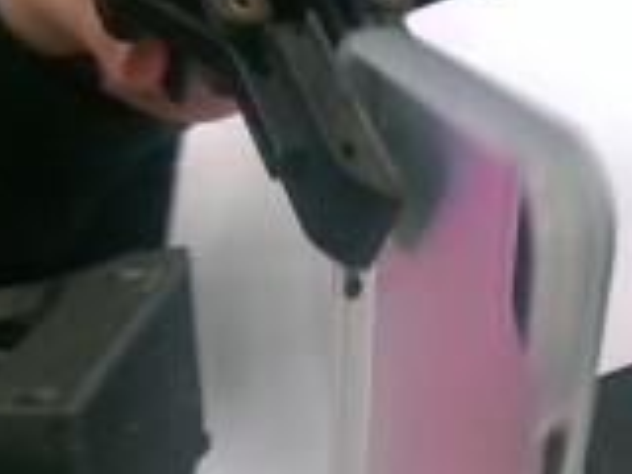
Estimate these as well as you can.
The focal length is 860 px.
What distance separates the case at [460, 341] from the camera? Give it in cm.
13.6
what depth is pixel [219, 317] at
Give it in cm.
37.9
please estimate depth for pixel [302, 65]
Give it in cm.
14.9
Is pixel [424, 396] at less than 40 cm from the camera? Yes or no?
Yes.
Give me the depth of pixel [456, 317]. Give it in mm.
137
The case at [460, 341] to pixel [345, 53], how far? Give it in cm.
6.0
